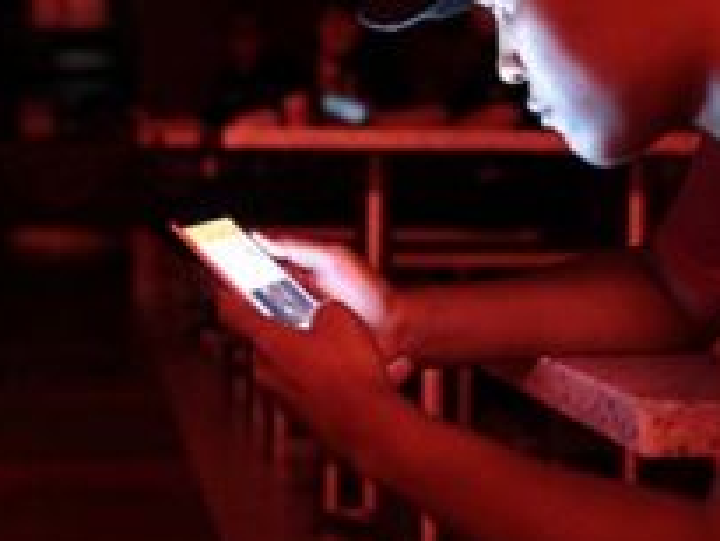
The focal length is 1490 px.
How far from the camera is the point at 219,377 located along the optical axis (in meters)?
5.04

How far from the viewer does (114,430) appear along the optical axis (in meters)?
4.19

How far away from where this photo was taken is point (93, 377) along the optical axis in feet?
16.8

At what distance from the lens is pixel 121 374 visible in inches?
205

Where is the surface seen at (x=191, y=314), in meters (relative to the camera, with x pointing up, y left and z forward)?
(-0.03, 0.12, 1.09)

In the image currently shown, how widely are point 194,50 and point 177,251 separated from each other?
8.13 m

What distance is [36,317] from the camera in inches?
272

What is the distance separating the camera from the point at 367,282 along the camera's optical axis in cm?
112

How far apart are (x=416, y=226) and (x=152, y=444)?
93cm

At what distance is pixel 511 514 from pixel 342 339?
15 centimetres

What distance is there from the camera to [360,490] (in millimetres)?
3006

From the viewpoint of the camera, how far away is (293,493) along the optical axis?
3442 mm

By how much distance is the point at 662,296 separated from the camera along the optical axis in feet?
3.79

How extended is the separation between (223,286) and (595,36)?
281 mm

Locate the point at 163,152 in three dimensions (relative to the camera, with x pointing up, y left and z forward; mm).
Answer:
(383, 643, 4822)

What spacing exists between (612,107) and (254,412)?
337 cm

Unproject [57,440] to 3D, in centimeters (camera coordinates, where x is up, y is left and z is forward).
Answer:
(-46, 82, 402)
